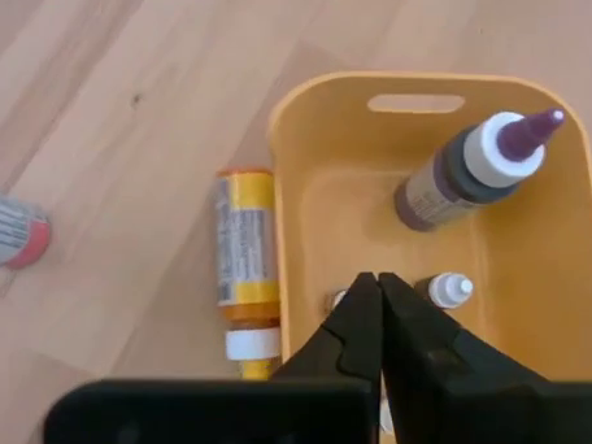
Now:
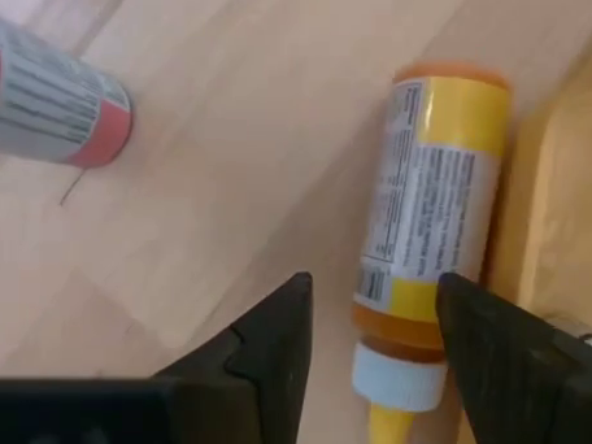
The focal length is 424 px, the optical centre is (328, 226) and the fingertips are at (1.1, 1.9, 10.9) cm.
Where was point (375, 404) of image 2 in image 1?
[244, 362]
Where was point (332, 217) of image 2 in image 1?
[196, 265]
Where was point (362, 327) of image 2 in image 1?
[227, 318]
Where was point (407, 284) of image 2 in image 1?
[242, 284]
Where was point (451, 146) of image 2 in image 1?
[249, 207]
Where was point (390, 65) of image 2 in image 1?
[215, 170]
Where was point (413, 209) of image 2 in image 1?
[236, 244]
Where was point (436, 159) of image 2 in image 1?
[243, 215]
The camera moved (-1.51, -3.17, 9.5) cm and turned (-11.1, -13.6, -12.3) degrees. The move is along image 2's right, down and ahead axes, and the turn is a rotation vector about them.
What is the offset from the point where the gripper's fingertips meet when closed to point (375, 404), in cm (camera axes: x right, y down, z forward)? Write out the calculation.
Same point in image 1: (244, 362)
Lens distortion: small
With the camera's turn undone = (244, 362) rotated by (11.1, 13.6, 12.3) degrees = (330, 265)
Shift in y = 265 − 404 = -139 px
Pixels from centre = 265 − 226 = 39 px
Depth = (focal length × move down − pixels from centre × move ahead) / shift = (424 × (-3.17) − 39 × 9.5) / (-139) = (-1344.08 − 370.5) / (-139) = -1714.58 / (-139) = 12.3 cm
Right of the camera = (x − centre x) × depth / focal length = (375 − 328) × 12.3 / 424 = 1.4 cm
Down from the camera = (y − centre y) × depth / focal length = (404 − 226) × 12.3 / 424 = 5.2 cm
Offset = (right, down, depth) − fingertips = (1.4, 5.2, 12.3) − (1.1, 1.9, 10.9) = (0.3, 3.3, 1.4) cm
Would closing now pinch that exact spot? no
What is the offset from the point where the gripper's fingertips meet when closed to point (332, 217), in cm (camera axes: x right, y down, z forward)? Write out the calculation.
Same point in image 1: (196, 265)
Lens distortion: small
With the camera's turn undone = (196, 265) rotated by (11.1, 13.6, 12.3) degrees = (303, 166)
Shift in y = 166 − 217 = -51 px
Pixels from centre = 166 − 226 = -60 px
Depth = (focal length × move down − pixels from centre × move ahead) / shift = (424 × (-3.17) − (-60) × 9.5) / (-51) = (-1344.08 − (-570)) / (-51) = -774.08 / (-51) = 15.2 cm
Right of the camera = (x − centre x) × depth / focal length = (332 − 328) × 15.2 / 424 = 0.1 cm
Down from the camera = (y − centre y) × depth / focal length = (217 − 226) × 15.2 / 424 = -0.3 cm
Offset = (right, down, depth) − fingertips = (0.1, -0.3, 15.2) − (1.1, 1.9, 10.9) = (-1.0, -2.2, 4.3) cm
Would closing now pinch that exact spot? no
